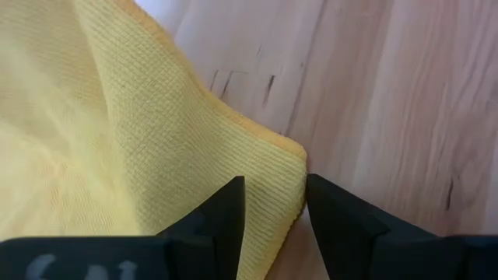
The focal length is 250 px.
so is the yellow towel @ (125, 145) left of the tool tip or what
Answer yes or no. Yes.
